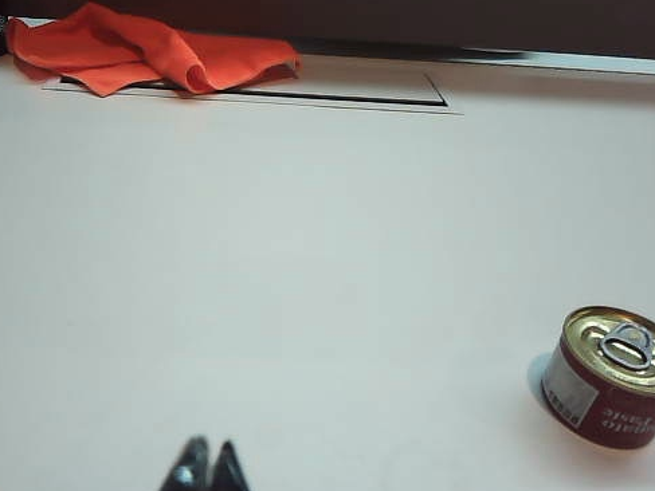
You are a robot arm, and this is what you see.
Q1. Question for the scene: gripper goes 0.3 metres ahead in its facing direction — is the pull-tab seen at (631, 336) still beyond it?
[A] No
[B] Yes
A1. A

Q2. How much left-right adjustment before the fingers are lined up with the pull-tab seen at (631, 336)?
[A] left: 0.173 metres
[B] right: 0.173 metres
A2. B

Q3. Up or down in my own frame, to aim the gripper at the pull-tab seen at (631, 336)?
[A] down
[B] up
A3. A

